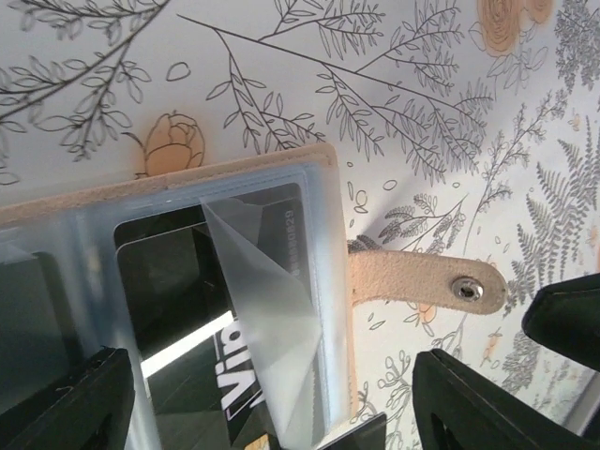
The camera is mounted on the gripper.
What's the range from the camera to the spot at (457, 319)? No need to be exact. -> 21 cm
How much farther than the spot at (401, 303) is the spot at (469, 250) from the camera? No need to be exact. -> 3 cm
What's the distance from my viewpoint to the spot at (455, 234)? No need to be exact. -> 20 cm
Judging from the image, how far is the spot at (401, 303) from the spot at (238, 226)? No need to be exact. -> 10 cm
